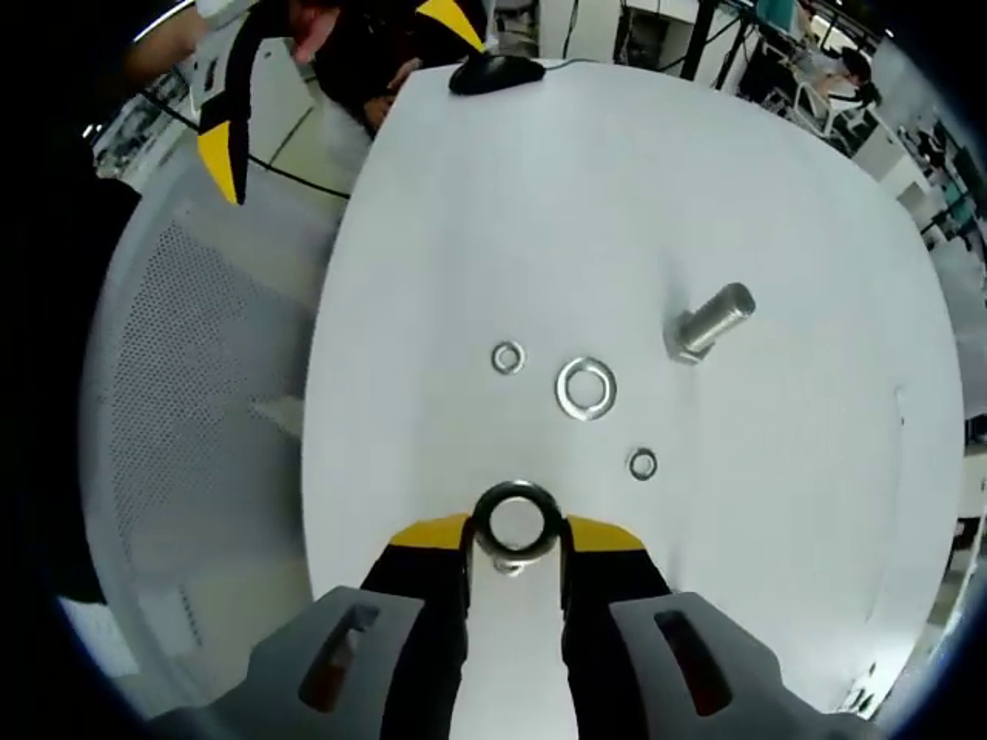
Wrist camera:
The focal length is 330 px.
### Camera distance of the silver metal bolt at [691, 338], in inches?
6.2 inches

